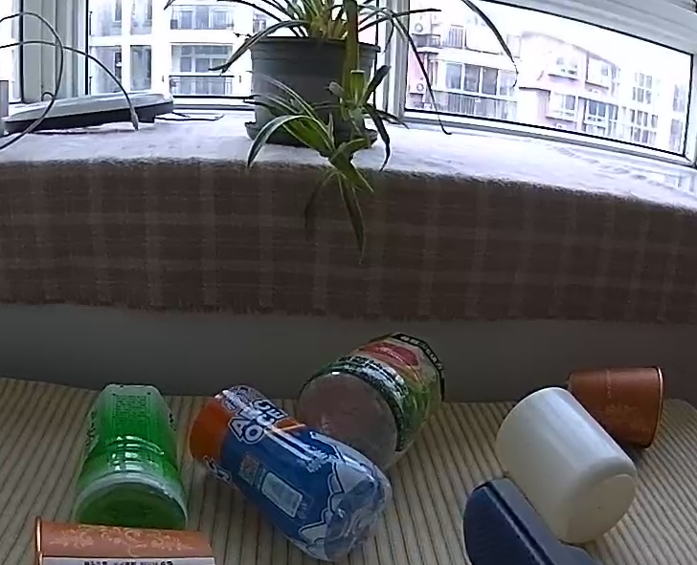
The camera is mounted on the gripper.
At what distance from the camera does the point at <672, 551> appear? Reply in plain English. The estimated depth of the point at <672, 551> from the camera is 35.2 cm.
Which has the lower depth value, the point at <598, 131> or the point at <194, 279>? Reply in plain English. For the point at <598, 131> versus the point at <194, 279>, closer to the camera is the point at <194, 279>.
Tell me the distance from the viewpoint to the point at <125, 142>. Reply in plain English. Relative to the camera, the point at <125, 142> sits at a depth of 55.3 cm.
Given 80 cm, is the point at <72, 85> nearer the camera than that? True or false? False
Which is nearer to the camera, would you say: the point at <23, 93> or the point at <632, 553>? Reply in plain English. For the point at <23, 93> versus the point at <632, 553>, closer to the camera is the point at <632, 553>.
